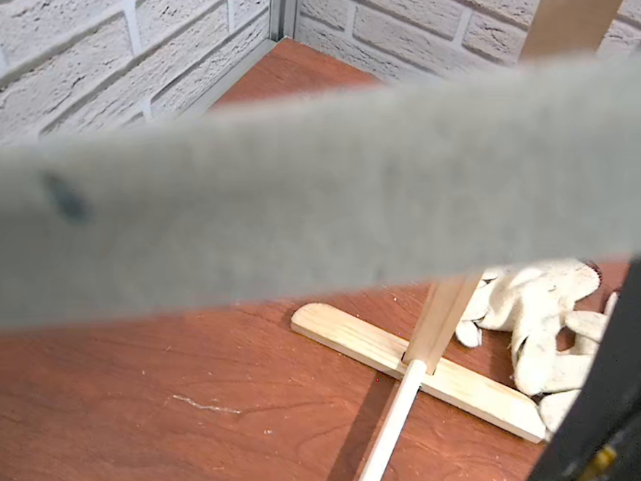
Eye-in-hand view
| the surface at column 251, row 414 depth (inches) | 14.5 |
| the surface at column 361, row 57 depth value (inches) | 30.0 |
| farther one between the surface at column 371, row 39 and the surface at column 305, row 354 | surface at column 371, row 39 |
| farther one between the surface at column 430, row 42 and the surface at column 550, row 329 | surface at column 430, row 42 |
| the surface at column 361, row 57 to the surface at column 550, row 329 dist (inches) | 18.9 |
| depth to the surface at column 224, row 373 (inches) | 15.2 |
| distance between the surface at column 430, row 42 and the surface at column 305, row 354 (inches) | 18.7 |
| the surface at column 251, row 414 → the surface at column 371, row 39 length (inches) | 21.6 |
